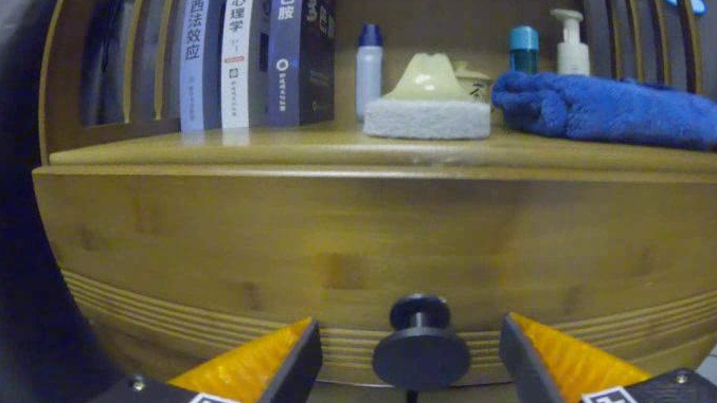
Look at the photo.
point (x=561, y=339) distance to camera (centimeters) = 10.6
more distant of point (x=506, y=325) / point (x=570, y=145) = point (x=570, y=145)
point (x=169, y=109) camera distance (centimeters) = 33.6
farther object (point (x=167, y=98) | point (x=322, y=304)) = point (x=167, y=98)
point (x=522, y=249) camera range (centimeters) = 13.0
